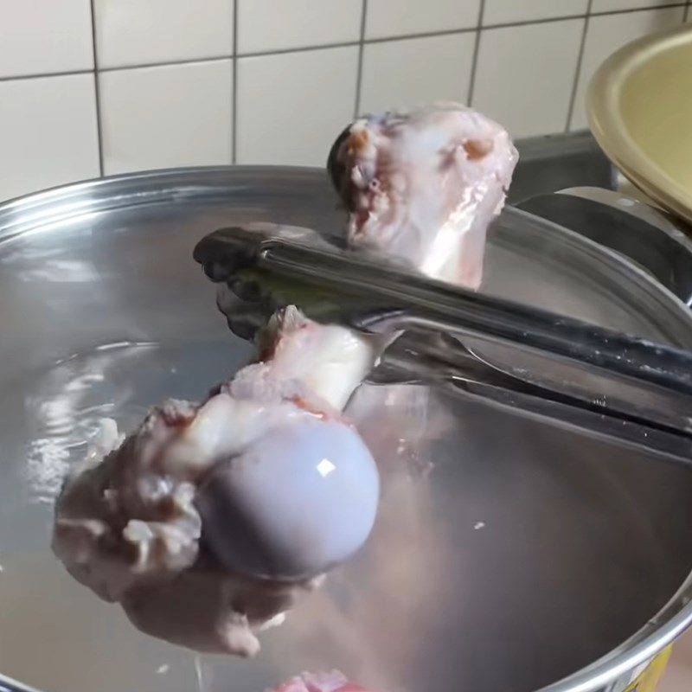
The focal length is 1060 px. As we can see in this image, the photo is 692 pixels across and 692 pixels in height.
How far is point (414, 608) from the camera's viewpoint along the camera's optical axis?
46 cm

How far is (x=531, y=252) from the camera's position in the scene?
1.94 feet

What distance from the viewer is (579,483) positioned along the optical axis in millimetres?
520

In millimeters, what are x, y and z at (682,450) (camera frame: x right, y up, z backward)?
(143, -44, -450)

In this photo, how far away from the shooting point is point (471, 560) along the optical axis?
0.48 meters

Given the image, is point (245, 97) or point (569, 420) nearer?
point (569, 420)

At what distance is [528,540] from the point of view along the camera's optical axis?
50 centimetres

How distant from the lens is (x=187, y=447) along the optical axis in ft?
1.16

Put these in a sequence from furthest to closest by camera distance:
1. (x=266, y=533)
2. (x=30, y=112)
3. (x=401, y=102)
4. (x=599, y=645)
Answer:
(x=401, y=102) > (x=30, y=112) > (x=599, y=645) > (x=266, y=533)

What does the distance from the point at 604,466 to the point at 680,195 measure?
16 centimetres

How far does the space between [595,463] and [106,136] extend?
1.33 feet

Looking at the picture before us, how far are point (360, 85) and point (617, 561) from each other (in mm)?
442

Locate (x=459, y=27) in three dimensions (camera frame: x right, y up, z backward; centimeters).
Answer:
(9, 24, -81)

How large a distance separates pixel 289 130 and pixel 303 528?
493mm

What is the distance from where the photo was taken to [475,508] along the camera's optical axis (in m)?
0.50

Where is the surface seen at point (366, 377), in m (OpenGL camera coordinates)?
(0.01, -0.01, -0.47)

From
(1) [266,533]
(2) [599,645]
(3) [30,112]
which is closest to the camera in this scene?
(1) [266,533]

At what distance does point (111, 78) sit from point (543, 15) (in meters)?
0.35

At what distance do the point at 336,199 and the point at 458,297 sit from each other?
123 mm

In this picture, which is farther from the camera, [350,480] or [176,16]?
[176,16]

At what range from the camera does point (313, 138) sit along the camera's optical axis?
2.63ft

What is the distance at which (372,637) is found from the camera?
1.47 ft
